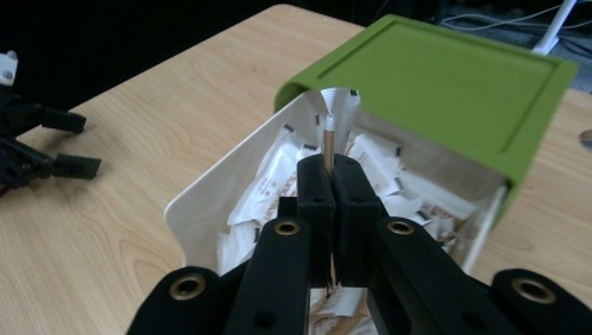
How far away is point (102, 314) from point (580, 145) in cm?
47.2

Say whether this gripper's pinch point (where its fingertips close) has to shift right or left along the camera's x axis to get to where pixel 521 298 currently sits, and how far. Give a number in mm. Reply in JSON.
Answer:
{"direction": "right", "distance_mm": 32}

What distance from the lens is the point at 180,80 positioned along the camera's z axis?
0.44m

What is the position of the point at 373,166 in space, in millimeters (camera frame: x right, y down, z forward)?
(52, -1, 201)

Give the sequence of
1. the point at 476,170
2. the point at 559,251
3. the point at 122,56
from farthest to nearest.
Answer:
the point at 122,56, the point at 559,251, the point at 476,170

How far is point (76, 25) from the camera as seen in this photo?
23.94 inches

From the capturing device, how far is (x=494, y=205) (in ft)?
0.46

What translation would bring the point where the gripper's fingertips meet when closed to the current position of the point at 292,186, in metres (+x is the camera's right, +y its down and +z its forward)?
(-0.011, 0.004, 0.090)

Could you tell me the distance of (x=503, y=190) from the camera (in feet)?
0.47

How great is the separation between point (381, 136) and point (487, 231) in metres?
0.09

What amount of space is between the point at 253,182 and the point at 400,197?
0.317 feet

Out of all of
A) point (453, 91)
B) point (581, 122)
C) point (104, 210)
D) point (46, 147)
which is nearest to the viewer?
point (453, 91)

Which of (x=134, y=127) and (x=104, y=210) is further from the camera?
(x=134, y=127)

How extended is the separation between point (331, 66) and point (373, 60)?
1.26 inches

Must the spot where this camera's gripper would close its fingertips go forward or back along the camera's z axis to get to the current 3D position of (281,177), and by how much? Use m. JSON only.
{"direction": "forward", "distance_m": 0.090}

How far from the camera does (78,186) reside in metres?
0.32

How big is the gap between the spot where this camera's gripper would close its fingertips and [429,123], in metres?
0.09

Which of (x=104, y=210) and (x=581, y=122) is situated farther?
(x=581, y=122)

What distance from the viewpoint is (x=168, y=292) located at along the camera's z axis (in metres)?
0.06

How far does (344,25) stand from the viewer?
0.52 meters

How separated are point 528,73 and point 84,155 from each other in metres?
0.43

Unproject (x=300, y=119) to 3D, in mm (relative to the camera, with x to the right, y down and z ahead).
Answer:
(4, -35, 216)

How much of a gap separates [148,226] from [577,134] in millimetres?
449

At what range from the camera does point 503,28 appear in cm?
152.6

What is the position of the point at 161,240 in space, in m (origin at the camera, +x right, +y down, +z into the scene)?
(-0.120, 0.065, 0.272)

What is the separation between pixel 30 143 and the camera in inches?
14.44

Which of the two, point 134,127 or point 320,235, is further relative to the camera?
point 134,127
